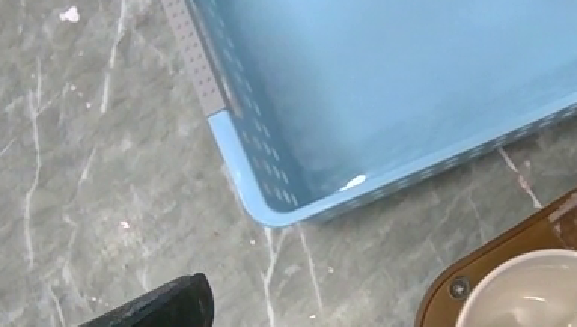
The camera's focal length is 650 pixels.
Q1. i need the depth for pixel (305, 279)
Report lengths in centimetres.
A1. 38.8

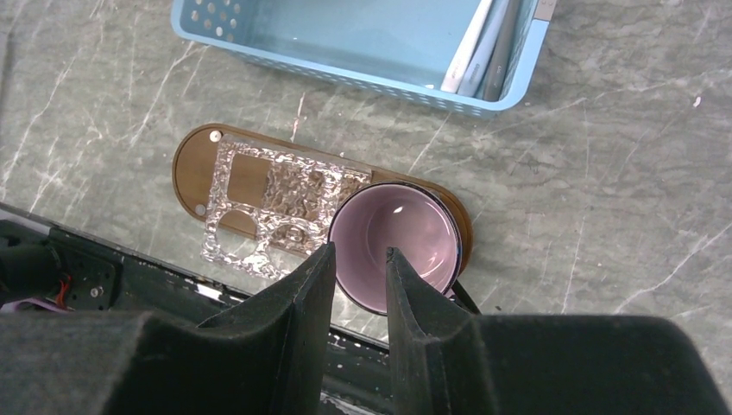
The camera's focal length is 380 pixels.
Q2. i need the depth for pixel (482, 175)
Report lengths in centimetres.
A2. 34.0

